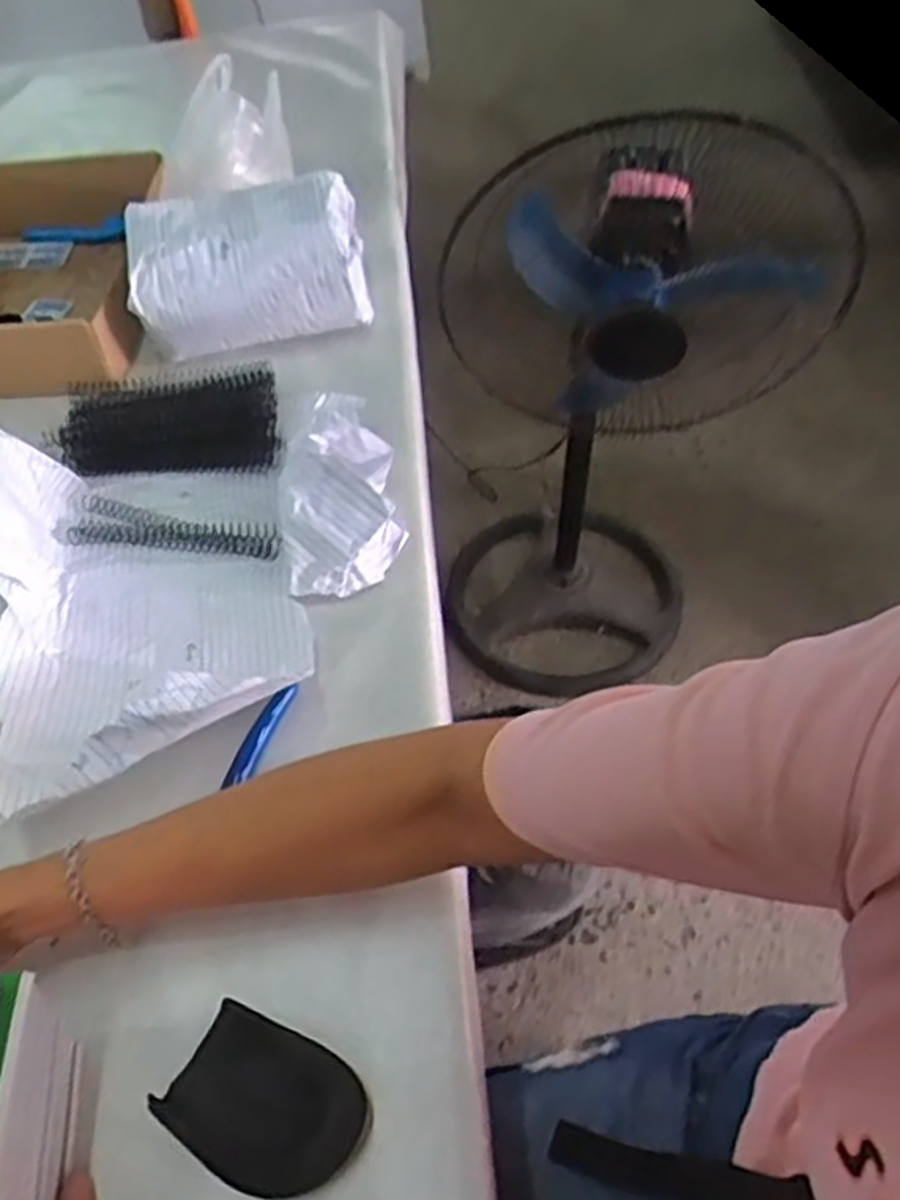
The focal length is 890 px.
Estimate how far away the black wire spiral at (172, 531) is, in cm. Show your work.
Endpoints: (69, 524), (280, 542)
Physical size ≈ 15.6 cm
Size in pixels = √((280 - 69)² + (542 - 524)²) = 212 px
Depth = focal length · physical size / size in pixels = 890 · 15.6 / 212 = 65.5 cm
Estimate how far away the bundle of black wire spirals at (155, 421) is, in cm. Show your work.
Endpoints: (58, 433), (277, 418)
Physical size ≈ 17.6 cm
Size in pixels = √((277 - 58)² + (433 - 418)²) = 220 px
Depth = focal length · physical size / size in pixels = 890 · 17.6 / 220 = 71.2 cm
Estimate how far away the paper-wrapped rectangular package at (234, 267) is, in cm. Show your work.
Endpoints: (129, 289), (364, 246)
Physical size ≈ 20.4 cm
Size in pixels = √((364 - 129)² + (289 - 246)²) = 239 px
Depth = focal length · physical size / size in pixels = 890 · 20.4 / 239 = 76.0 cm
